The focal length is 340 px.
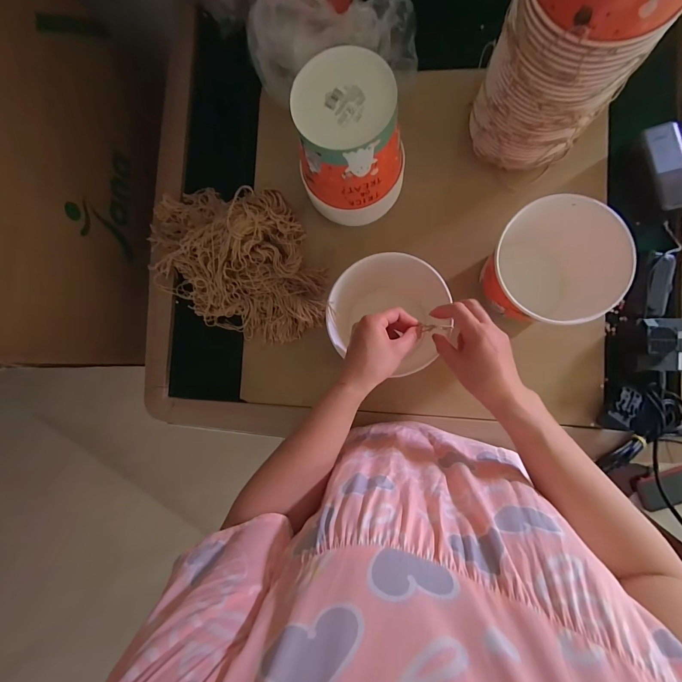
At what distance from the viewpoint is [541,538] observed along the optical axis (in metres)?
0.263

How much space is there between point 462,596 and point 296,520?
0.180 metres

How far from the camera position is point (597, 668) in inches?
7.36

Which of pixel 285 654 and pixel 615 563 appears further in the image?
pixel 615 563

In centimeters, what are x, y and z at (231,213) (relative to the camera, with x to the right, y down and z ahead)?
(-17.1, -19.9, 52.8)

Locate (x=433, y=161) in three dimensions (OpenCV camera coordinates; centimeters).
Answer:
(17.0, -33.0, 62.4)

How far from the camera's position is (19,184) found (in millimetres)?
501

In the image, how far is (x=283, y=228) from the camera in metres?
0.560

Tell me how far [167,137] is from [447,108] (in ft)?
1.665

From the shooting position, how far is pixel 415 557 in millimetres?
244

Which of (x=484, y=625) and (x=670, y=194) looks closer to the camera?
(x=484, y=625)

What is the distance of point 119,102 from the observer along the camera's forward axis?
2.342 feet

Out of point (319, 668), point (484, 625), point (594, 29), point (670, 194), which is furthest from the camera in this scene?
point (670, 194)

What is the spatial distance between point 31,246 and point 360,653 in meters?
0.675

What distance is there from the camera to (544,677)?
183 millimetres

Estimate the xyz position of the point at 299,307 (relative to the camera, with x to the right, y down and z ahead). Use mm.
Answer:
(-70, -56, 572)

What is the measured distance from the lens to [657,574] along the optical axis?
0.983 ft

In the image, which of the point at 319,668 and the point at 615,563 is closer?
the point at 319,668

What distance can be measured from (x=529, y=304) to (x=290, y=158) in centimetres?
48.8

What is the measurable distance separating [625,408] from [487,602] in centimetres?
43.6

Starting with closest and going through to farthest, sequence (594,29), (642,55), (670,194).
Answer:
(594,29) < (642,55) < (670,194)

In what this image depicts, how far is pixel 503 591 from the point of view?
22.6 cm

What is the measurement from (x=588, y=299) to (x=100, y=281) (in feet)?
2.801
